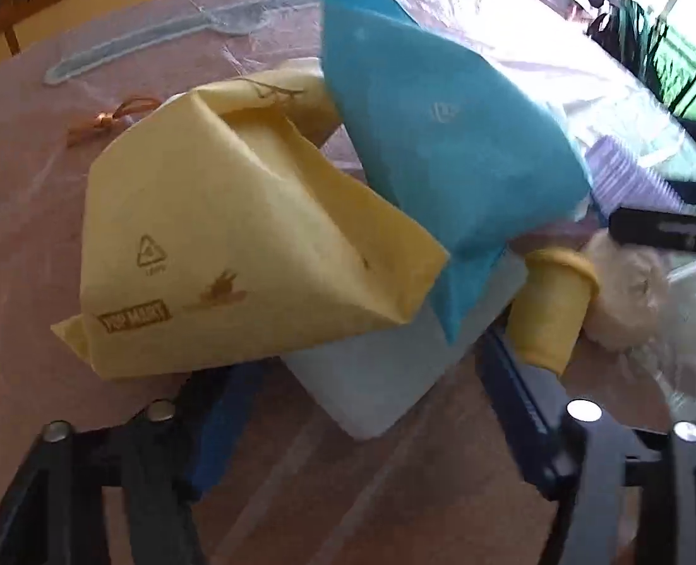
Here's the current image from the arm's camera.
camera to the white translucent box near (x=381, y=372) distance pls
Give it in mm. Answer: 100mm
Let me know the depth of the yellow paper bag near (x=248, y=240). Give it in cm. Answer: 6.7cm
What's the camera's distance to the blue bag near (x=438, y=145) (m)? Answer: 0.092m
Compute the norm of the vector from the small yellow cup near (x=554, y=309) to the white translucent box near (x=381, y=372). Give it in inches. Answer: 2.4in
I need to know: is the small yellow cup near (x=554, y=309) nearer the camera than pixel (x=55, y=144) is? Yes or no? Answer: Yes
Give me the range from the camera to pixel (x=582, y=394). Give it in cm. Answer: 12.7cm
